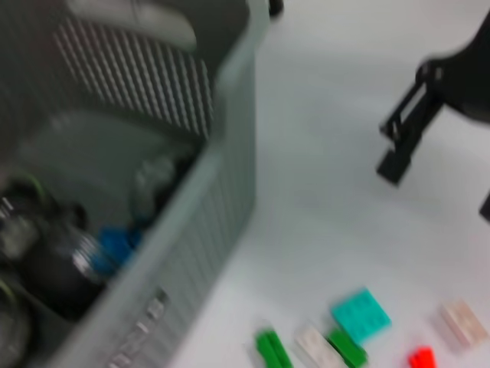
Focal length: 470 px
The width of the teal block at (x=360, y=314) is 31 millimetres.
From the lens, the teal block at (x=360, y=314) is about 329 millimetres away.
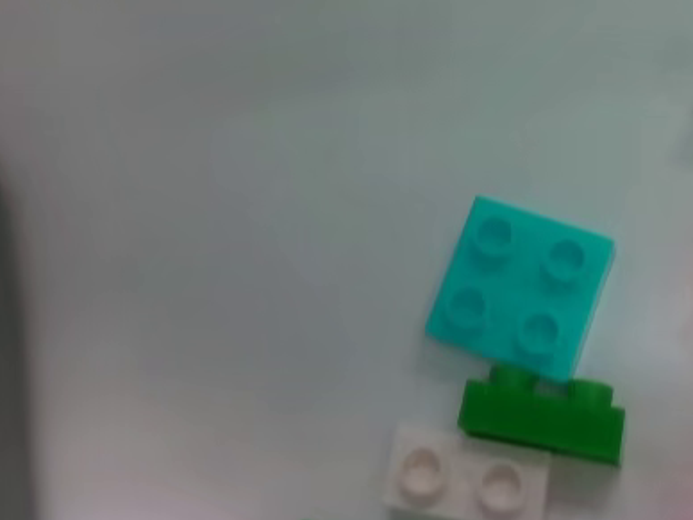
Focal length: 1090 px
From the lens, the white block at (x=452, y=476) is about 208 millimetres away.
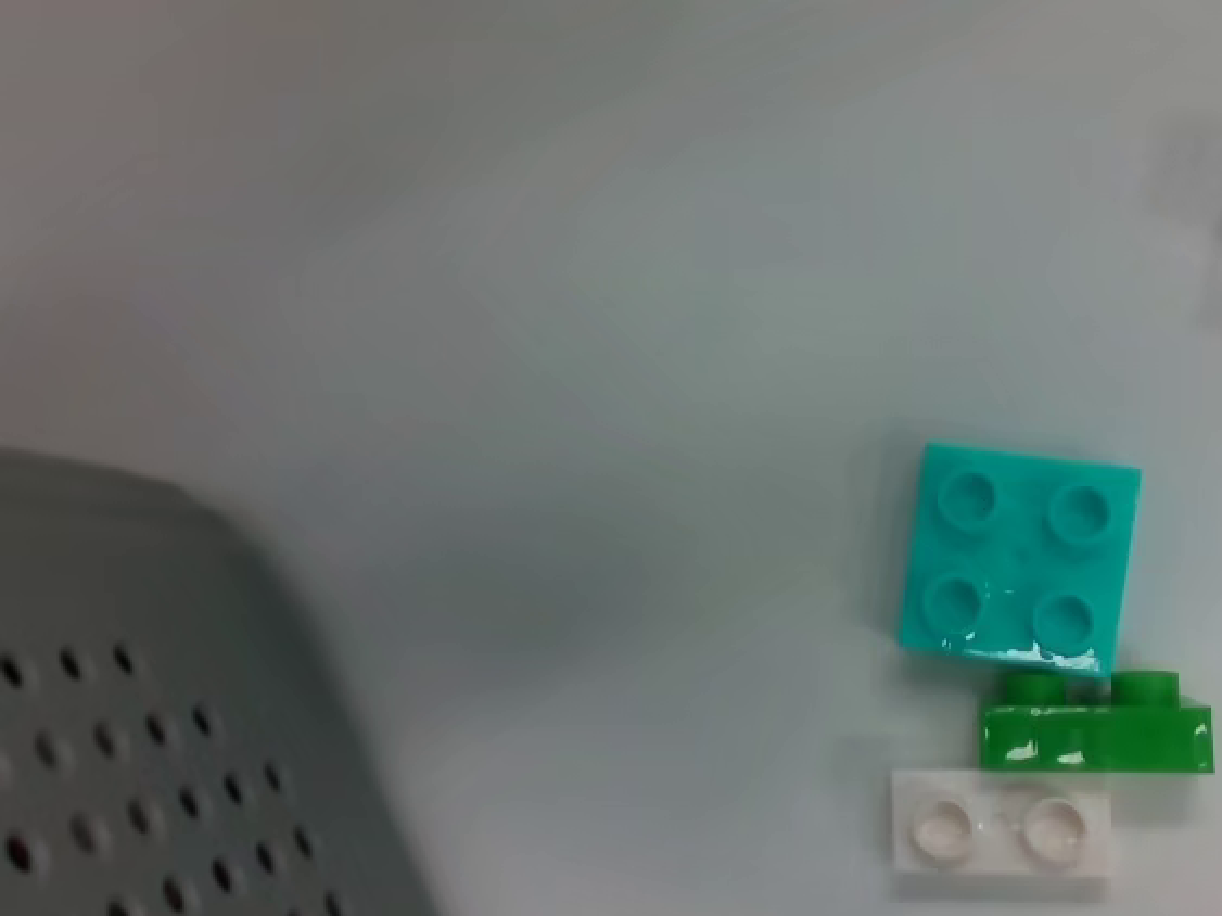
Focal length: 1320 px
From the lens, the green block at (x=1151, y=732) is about 183 millimetres away.
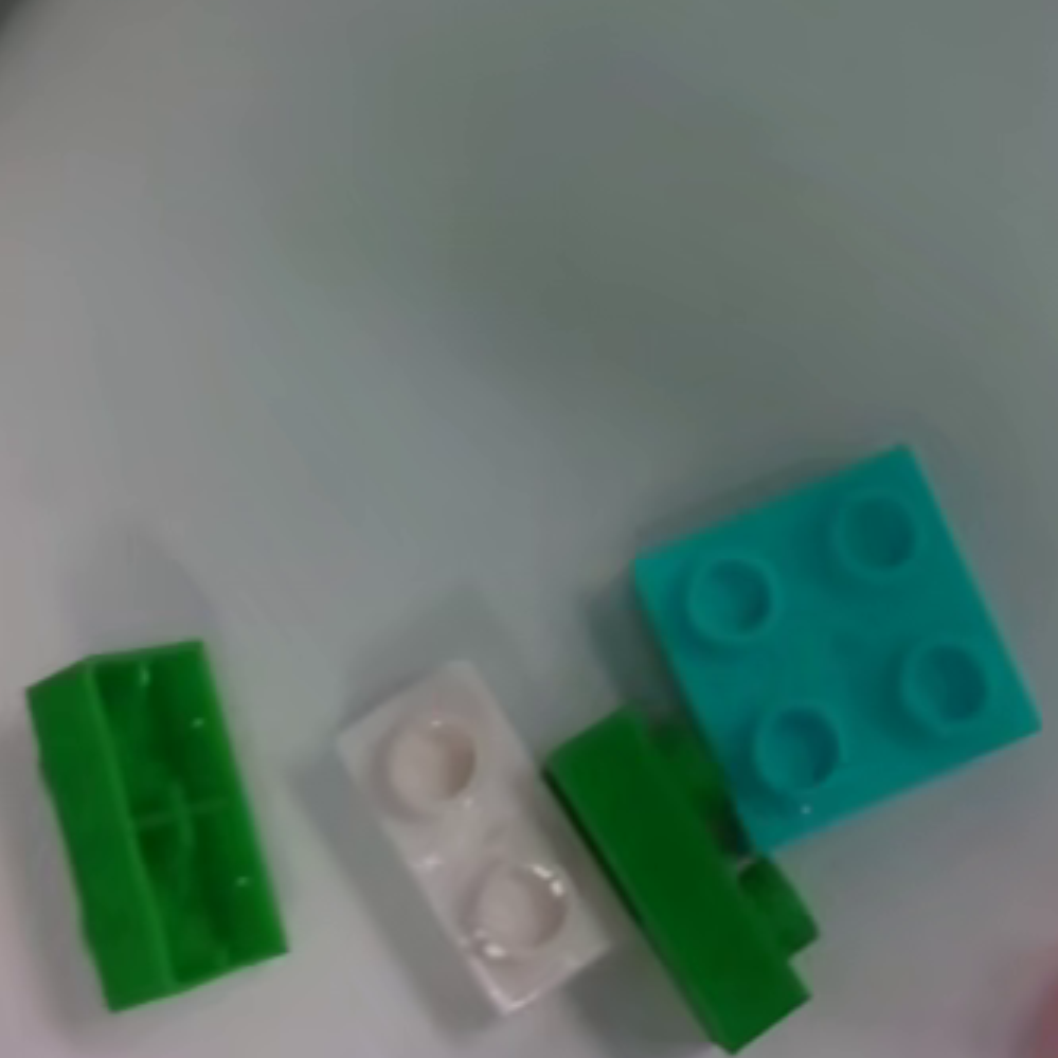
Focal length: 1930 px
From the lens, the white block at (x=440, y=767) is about 184 millimetres away.
